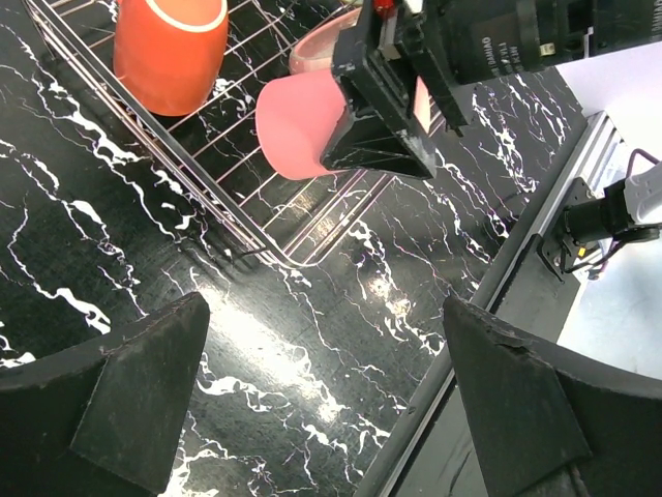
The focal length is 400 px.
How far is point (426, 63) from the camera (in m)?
0.173
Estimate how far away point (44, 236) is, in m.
0.317
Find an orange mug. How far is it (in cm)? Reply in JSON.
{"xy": [171, 41], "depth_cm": 27.6}
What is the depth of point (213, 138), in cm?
40.0
